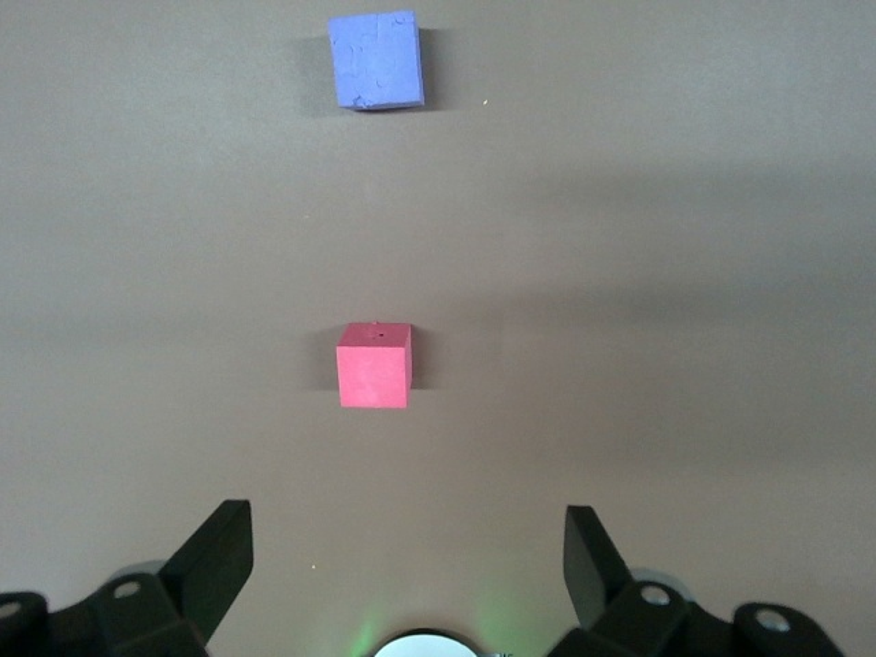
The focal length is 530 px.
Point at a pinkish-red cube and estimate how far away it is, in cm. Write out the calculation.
Pixel: (374, 367)
Edges: (374, 322), (374, 407)
Apparent size = 407 - 322 = 85 px
Real size ≈ 8.0 cm
Distance = focal length × real size / apparent size = 530 × 8.0 / 85 = 49.9 cm
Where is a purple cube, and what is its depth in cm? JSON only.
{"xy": [374, 62], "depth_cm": 37.7}
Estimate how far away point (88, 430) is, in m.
0.557
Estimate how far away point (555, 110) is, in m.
0.439
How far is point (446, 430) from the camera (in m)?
0.547
